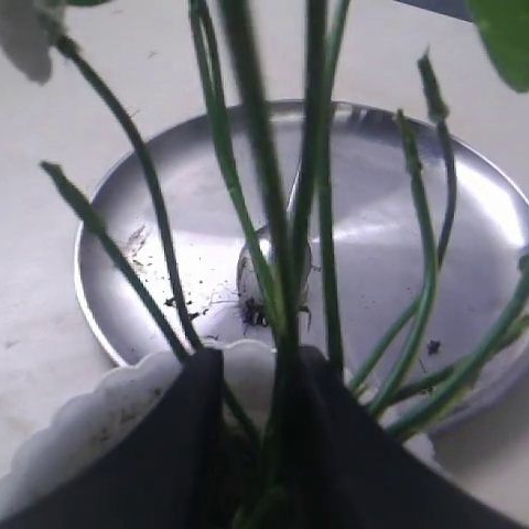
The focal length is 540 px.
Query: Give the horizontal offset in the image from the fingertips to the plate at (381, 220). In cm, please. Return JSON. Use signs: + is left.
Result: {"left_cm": -7.6}
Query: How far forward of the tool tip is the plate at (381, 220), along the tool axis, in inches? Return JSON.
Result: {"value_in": 8.0}
